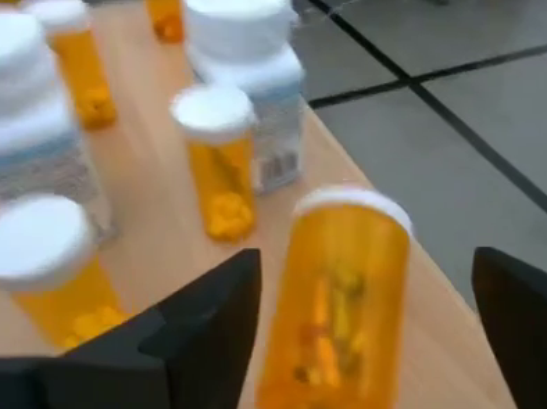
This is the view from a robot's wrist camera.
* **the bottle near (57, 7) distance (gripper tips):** 18 cm.
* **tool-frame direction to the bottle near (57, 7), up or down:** Up.
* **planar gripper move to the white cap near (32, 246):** Left by 8 cm and up by 0 cm.
